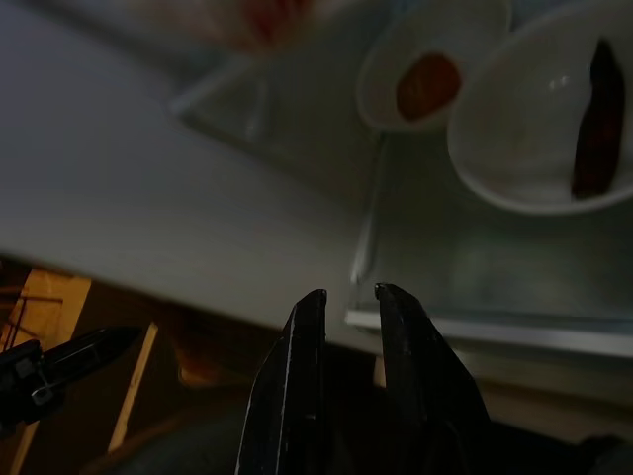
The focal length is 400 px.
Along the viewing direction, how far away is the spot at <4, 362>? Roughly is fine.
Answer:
31 cm.
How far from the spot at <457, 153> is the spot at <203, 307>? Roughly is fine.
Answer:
22 cm.
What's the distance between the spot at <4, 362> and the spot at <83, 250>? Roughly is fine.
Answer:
14 cm.
